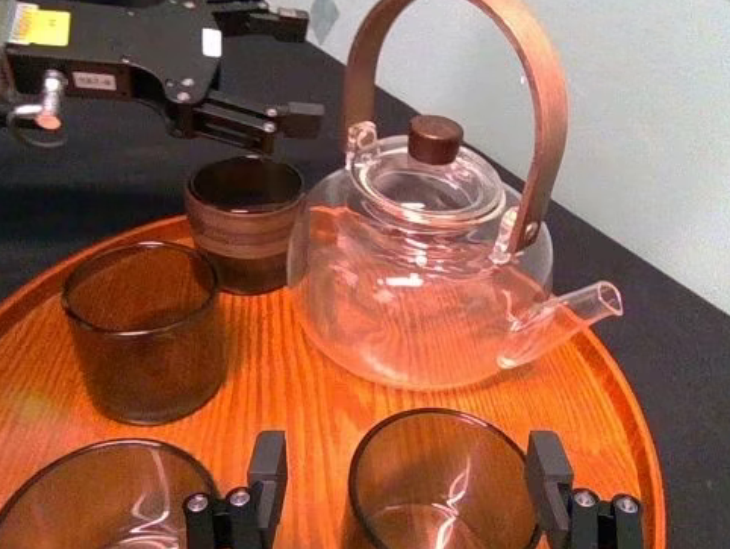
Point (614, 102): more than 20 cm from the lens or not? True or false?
True
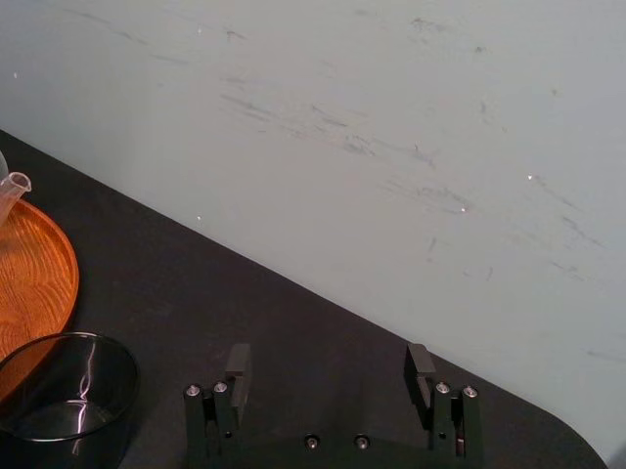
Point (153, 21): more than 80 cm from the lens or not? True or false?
False
